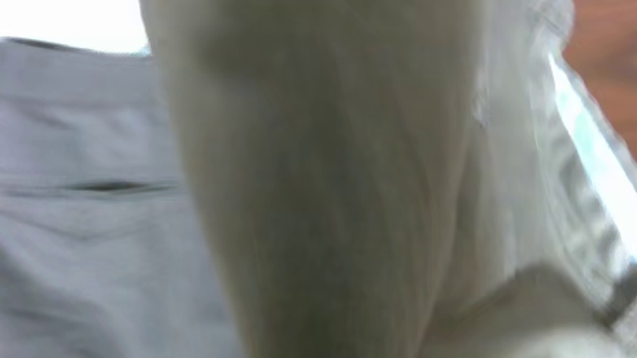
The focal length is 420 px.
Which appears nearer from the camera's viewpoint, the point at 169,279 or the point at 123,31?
the point at 169,279

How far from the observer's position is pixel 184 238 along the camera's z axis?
26.0 centimetres

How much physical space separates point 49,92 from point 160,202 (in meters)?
0.110

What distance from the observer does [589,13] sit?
266mm

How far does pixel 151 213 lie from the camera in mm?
268

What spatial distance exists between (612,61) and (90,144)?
1.108 ft

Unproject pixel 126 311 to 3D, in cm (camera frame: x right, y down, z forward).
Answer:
(-11.9, 8.3, 26.2)

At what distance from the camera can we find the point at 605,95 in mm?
250

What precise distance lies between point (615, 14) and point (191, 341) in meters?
0.332

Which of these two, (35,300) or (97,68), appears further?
(97,68)

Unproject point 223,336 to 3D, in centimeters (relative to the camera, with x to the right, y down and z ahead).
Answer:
(-5.5, 9.2, 24.3)

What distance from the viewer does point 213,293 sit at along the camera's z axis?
25.0 cm

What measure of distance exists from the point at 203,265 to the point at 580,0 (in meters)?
0.293

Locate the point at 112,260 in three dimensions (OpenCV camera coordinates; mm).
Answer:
(-129, 51, 266)

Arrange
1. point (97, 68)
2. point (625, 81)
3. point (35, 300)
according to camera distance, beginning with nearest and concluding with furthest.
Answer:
point (625, 81), point (35, 300), point (97, 68)

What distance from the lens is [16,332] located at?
263 millimetres

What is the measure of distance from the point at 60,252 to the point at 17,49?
139mm

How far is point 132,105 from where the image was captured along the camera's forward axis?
11.24 inches

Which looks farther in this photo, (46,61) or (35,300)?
(46,61)

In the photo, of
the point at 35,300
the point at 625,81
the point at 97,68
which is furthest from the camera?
the point at 97,68

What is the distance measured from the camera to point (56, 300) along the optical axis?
270 millimetres

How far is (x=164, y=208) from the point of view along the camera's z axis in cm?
26.7
